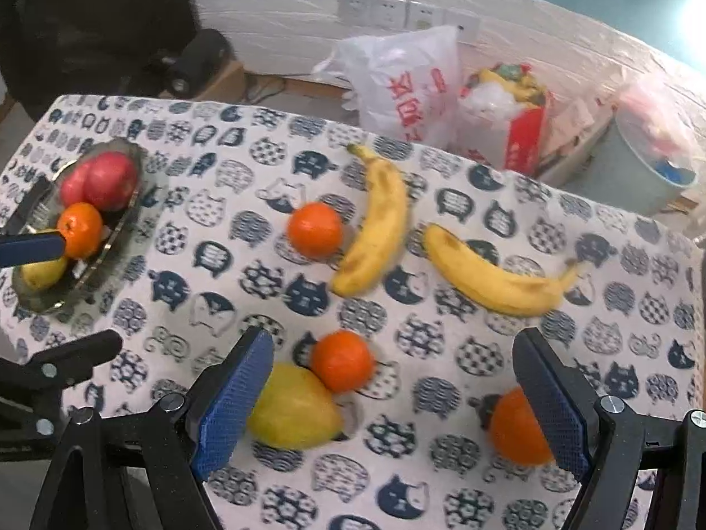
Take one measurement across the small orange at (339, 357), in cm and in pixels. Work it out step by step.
Physical size ≈ 4.6 cm
Endpoints: (321, 338), (364, 384)
Apparent size = √((364 - 321)² + (384 - 338)²) = 63 px
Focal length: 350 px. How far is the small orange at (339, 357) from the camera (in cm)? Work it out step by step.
Depth = focal length · physical size / apparent size = 350 · 4.6 / 63 = 25.6 cm
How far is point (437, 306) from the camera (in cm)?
30.1
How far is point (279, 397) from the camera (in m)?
0.204
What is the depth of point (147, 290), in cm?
26.1
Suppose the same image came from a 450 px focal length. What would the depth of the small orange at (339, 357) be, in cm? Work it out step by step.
Depth = focal length · physical size / apparent size = 450 · 4.6 / 63 = 32.9 cm
